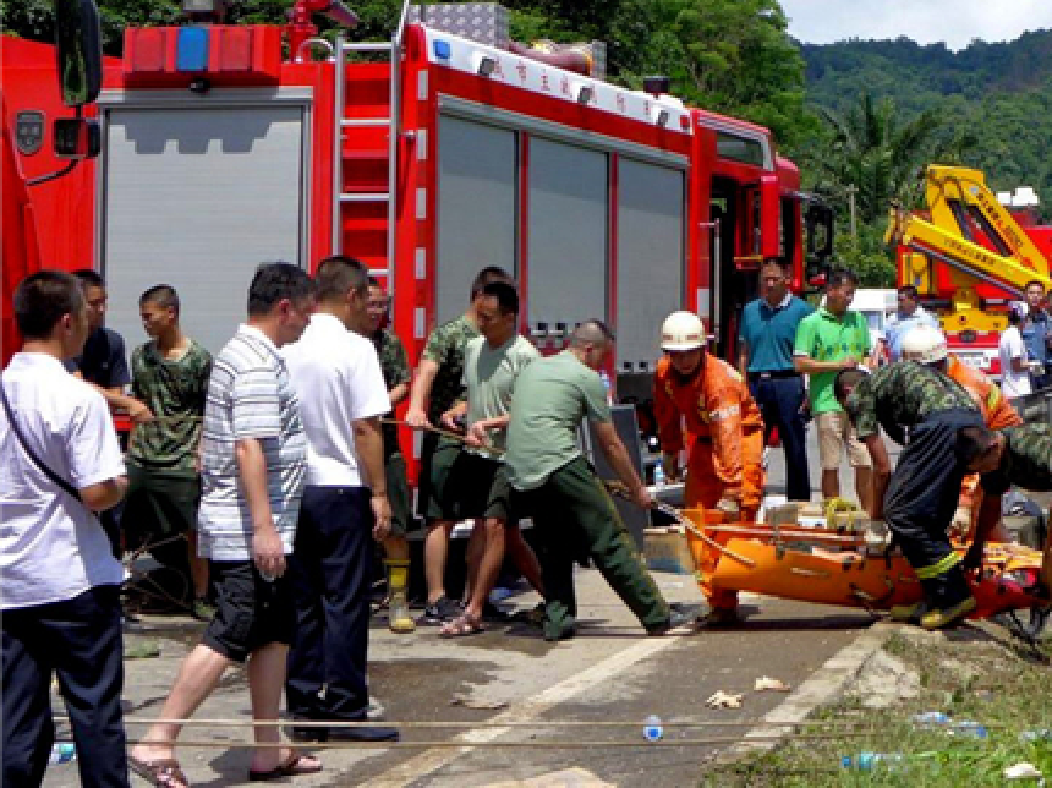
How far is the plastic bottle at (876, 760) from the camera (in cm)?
620.7
